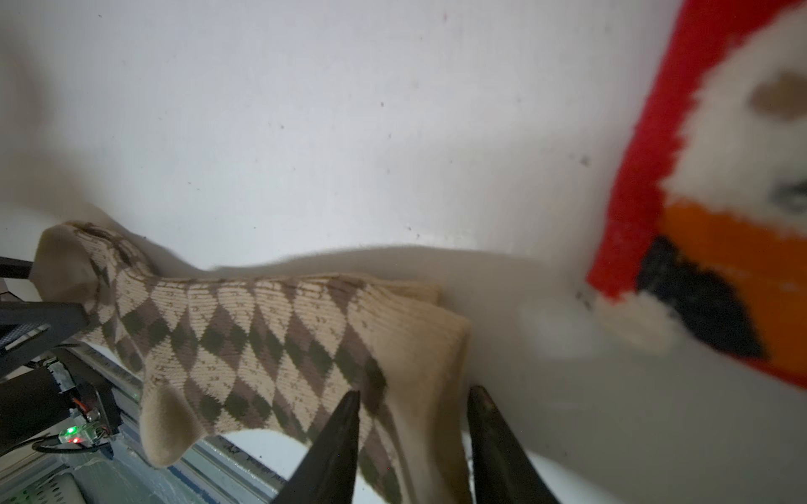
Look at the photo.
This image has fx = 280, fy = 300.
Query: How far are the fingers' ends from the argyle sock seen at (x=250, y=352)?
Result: Close to 8.5 cm.
